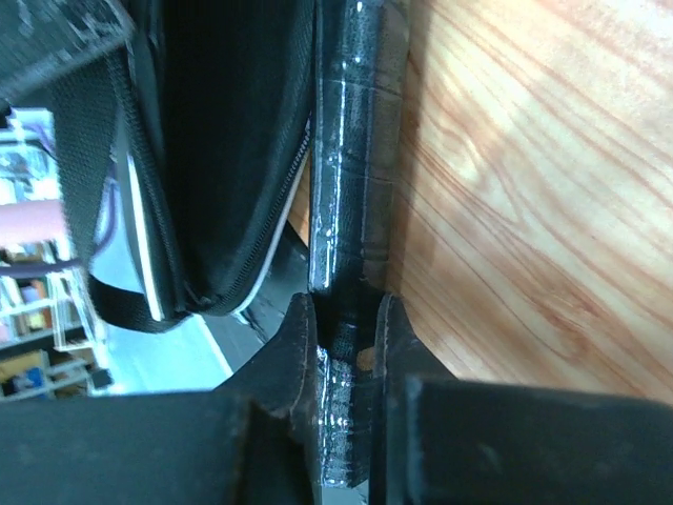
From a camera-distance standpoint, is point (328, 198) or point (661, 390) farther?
point (328, 198)

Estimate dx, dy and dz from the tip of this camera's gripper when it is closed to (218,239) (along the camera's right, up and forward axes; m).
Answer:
(-0.047, 0.023, 0.038)

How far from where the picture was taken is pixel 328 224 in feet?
0.433

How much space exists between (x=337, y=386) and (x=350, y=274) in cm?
3.5

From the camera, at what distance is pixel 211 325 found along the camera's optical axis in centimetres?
28.4

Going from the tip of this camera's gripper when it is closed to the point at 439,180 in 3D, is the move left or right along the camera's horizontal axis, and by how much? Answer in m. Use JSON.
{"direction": "right", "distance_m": 0.031}

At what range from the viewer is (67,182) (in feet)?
0.476

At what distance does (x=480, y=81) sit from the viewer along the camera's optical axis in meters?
0.113

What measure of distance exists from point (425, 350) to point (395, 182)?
0.215 ft

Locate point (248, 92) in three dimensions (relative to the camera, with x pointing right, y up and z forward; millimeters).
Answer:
(-32, 58, 163)

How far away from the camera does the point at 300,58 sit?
150 millimetres

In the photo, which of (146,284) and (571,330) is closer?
(571,330)

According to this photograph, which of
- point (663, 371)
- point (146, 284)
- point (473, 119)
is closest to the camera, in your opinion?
point (663, 371)

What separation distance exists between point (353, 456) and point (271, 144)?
0.354ft

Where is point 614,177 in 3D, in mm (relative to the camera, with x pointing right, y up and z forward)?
(59, 16, 93)

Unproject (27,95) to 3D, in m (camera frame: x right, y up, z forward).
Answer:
(-0.075, 0.038, 0.111)

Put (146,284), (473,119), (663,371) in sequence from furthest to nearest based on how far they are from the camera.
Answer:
(146,284), (473,119), (663,371)

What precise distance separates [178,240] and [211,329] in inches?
5.00

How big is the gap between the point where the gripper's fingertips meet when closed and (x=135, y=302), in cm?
8.9

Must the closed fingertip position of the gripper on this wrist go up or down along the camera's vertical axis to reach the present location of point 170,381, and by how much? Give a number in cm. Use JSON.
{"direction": "down", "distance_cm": 9.7}

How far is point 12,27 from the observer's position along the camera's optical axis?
10.1cm

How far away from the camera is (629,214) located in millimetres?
92

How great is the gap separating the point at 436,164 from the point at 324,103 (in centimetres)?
3.6

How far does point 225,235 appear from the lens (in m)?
0.186

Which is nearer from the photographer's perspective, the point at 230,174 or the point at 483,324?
the point at 483,324

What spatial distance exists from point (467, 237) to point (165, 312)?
0.123m

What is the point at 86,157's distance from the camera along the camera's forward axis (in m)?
0.139
